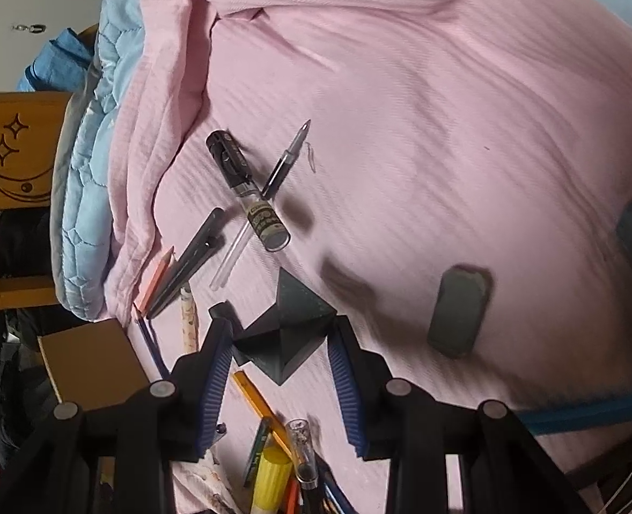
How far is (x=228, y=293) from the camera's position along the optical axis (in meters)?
0.184

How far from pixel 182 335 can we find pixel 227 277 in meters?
0.109

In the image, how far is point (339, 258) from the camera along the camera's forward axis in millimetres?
132

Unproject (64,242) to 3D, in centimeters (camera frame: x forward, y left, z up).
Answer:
(24.6, 23.7, 1.1)

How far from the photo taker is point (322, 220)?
0.134 m

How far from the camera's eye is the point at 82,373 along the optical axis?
0.277 meters

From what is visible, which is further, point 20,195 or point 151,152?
point 20,195

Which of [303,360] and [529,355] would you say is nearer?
[529,355]

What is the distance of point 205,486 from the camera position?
30.0 cm

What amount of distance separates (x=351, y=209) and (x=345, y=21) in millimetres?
72

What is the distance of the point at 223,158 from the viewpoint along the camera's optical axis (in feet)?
0.511

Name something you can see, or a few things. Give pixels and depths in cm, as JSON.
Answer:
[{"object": "black wedge-shaped clip", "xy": [283, 338], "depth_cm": 11.5}, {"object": "cardboard box", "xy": [91, 364], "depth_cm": 29.0}]

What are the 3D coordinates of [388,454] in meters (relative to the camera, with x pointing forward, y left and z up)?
(0.071, -0.019, -0.049)

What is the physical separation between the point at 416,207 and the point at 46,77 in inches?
26.98

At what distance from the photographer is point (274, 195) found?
149 mm

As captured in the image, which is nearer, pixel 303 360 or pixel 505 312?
pixel 505 312

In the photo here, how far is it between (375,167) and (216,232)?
9.7 centimetres

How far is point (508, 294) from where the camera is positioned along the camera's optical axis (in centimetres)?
8.8
